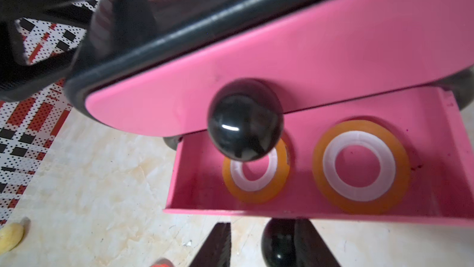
Needed: the hand-frame displacement taking the fingertips to the pink bottom drawer located at 447,194. Report lengths in mm.
94 millimetres right / 12 millimetres up / 14 millimetres forward
Could you work out how far sideways the hand has to go to line up with the knob located at 245,113, in mm?
6 millimetres left
Give the depth of the knob located at 245,113 relative to the camera. Report lengths in mm.
71 millimetres
To line the tool tip up with the knob located at 245,113, do you move up or down in the image?
Up
